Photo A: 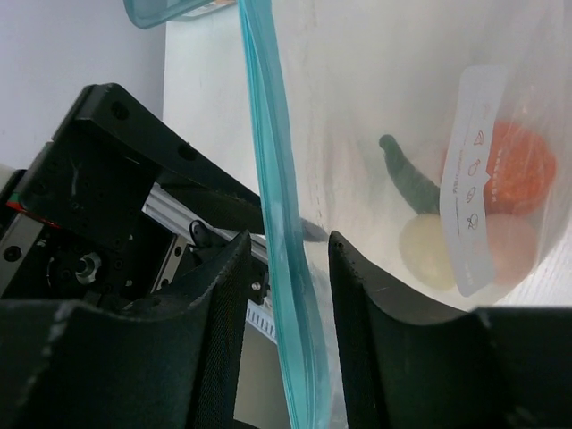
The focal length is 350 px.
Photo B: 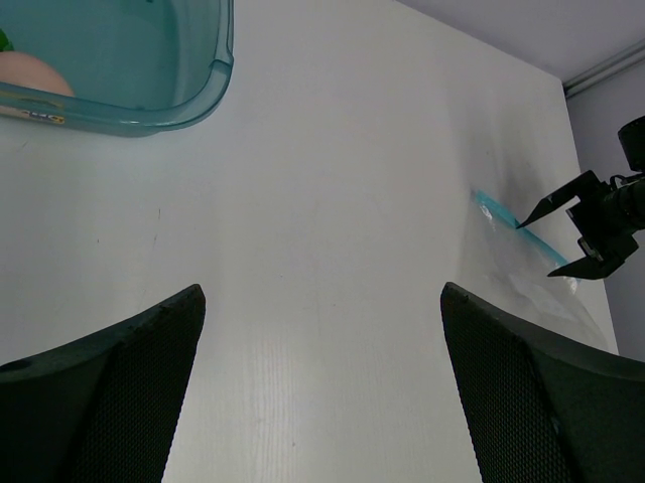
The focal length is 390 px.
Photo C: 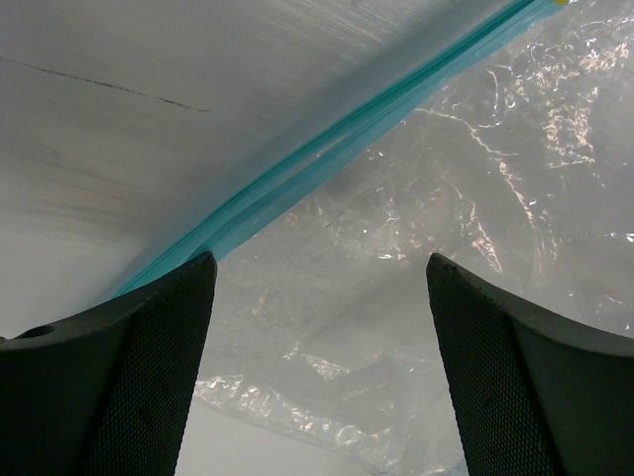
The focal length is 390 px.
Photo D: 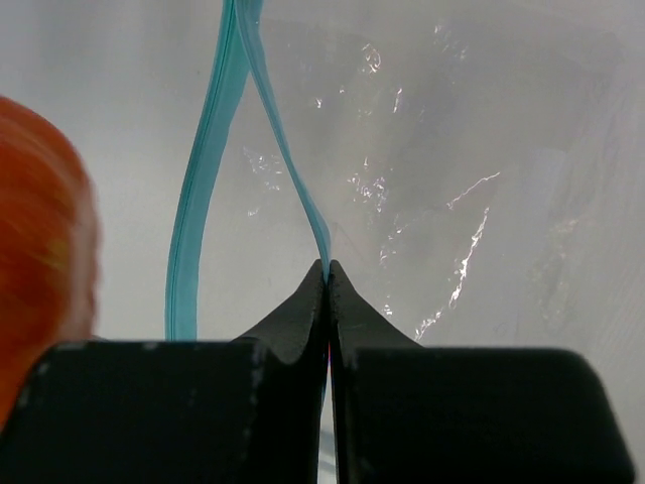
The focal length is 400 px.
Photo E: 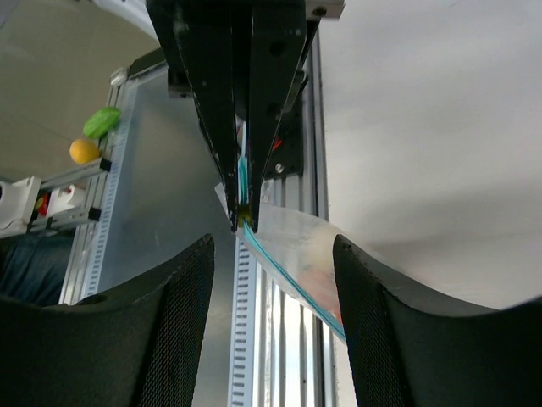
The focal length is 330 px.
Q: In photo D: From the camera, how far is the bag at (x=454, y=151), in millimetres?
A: 304 mm
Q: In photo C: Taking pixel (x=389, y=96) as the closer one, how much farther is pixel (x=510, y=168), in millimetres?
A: 34 mm
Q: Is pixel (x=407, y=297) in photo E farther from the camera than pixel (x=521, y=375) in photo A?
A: Yes
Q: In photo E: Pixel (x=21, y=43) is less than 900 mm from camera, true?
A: No
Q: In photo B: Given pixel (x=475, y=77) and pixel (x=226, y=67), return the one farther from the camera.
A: Pixel (x=475, y=77)
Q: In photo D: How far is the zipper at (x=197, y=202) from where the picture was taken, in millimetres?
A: 340 mm
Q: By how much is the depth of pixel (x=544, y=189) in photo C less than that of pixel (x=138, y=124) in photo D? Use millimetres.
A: 149 mm
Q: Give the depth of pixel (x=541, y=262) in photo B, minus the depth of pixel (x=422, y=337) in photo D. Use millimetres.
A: 306 mm
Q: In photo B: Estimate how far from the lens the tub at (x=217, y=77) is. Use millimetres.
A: 332 mm
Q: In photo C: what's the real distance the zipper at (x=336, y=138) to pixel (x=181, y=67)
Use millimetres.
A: 61 mm
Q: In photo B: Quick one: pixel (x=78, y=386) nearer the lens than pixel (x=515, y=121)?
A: Yes
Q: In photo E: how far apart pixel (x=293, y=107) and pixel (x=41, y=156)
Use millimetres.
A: 1248 mm
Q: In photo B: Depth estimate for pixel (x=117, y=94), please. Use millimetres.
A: 364 mm
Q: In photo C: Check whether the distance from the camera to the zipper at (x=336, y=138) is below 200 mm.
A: Yes
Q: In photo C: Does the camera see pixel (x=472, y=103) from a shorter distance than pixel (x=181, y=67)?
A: No
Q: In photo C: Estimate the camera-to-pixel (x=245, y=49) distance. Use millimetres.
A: 132 mm
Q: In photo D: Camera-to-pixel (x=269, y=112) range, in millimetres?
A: 320 mm
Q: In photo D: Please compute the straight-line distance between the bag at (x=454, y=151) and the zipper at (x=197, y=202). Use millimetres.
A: 220 mm
